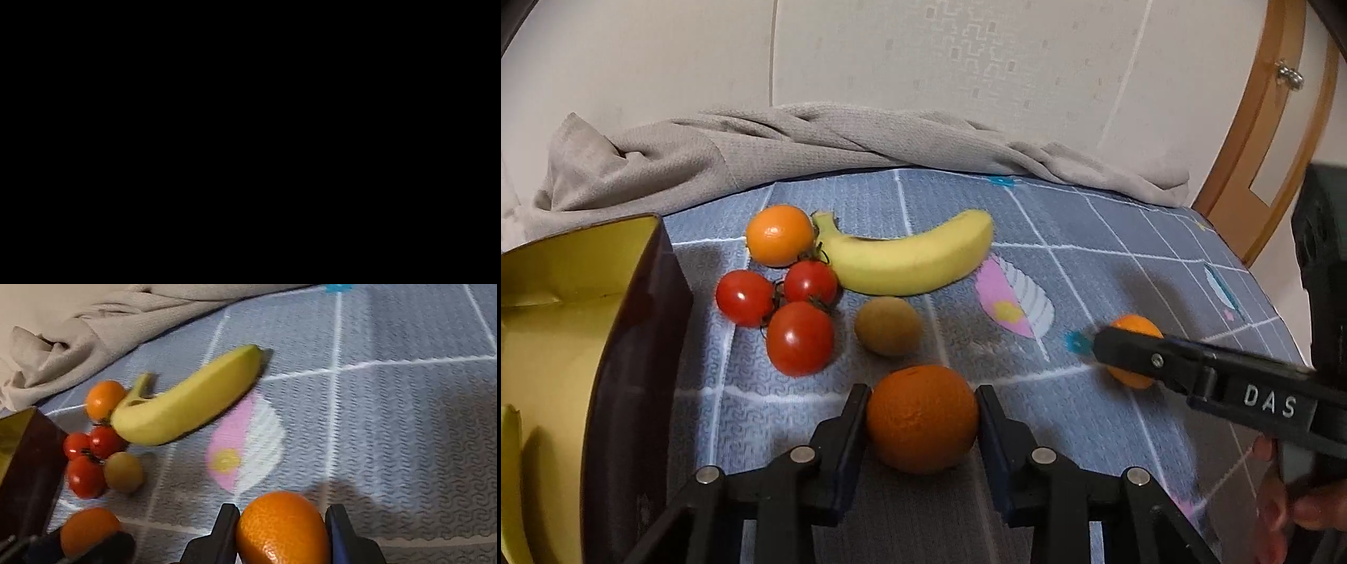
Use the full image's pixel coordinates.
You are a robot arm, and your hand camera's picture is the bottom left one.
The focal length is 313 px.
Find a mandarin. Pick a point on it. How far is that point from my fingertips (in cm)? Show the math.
Where the fingertips would meet: at (284, 514), depth ~ 12.9 cm
Mandarin: at (283, 543), depth ~ 9.7 cm
Forward = object depth - fingertip depth = 9.7 - 12.9 = -3.2 cm
Right of the fingertips ~ -0.1 cm
Down from the fingertips ~ 0.1 cm
Distance = sqrt(forward**2 + right**2 + down**2) = sqrt((-3.2)**2 + (-0.1)**2 + 0.1**2) = 3.2 cm
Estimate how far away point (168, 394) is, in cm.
18.6
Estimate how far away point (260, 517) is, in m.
0.10
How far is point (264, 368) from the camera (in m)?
0.21
